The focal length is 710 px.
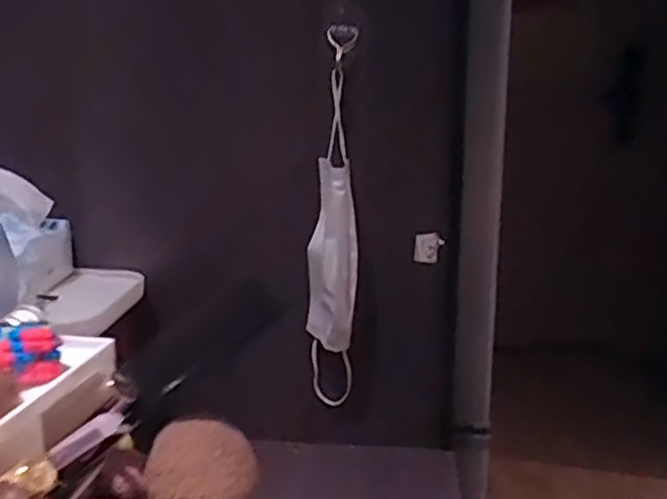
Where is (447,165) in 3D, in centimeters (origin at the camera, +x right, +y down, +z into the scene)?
(11.4, -8.4, 70.5)

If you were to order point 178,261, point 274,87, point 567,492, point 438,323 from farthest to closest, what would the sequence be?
point 567,492 → point 438,323 → point 178,261 → point 274,87

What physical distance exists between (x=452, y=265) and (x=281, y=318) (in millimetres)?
189

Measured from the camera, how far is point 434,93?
718 millimetres

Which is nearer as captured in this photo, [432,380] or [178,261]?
[178,261]

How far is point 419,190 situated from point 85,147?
0.313 meters

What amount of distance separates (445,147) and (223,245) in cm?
24.1

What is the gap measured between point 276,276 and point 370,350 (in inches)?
4.62

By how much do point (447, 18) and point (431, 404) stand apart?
1.282ft

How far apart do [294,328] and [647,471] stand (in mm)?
1588

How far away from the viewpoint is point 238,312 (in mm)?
665

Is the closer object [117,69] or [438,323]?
[117,69]

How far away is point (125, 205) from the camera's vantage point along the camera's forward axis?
64.5cm

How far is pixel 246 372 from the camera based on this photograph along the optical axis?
0.678m

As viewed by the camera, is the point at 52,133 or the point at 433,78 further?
the point at 433,78

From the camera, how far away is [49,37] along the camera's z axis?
2.018ft

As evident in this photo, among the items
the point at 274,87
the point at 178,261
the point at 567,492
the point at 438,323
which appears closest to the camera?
the point at 274,87

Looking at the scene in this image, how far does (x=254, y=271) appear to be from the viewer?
2.138 ft

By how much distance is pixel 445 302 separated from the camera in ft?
2.398

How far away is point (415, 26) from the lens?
724 millimetres

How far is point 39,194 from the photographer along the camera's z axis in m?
0.630

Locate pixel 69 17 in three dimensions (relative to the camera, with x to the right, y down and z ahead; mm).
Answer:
(-226, -199, 605)

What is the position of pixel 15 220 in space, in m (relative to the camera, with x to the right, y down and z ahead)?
(-0.277, -0.025, 0.613)
